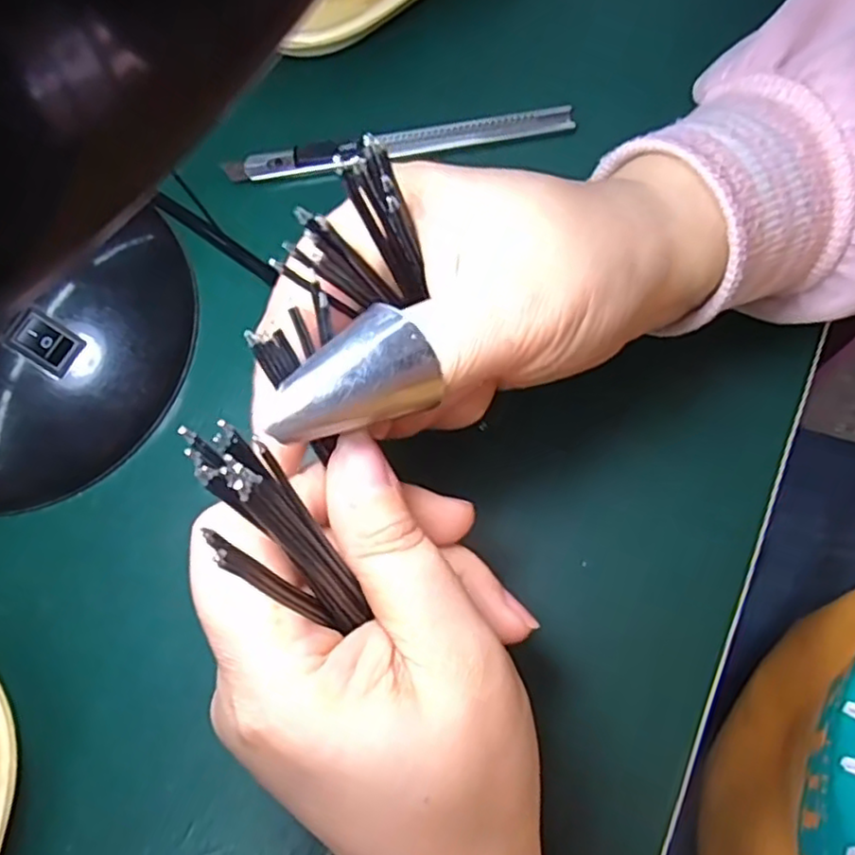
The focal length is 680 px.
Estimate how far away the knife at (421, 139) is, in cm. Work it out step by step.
Edge pixels: (225, 173), (574, 119)
Physical size across the view ~ 13.8 cm
Apparent size = sqrt((574 - 225)**2 + (173 - 119)**2) = 353 px
Distance = focal length * physical size / apparent size = 680 * 13.8 / 353 = 26.6 cm
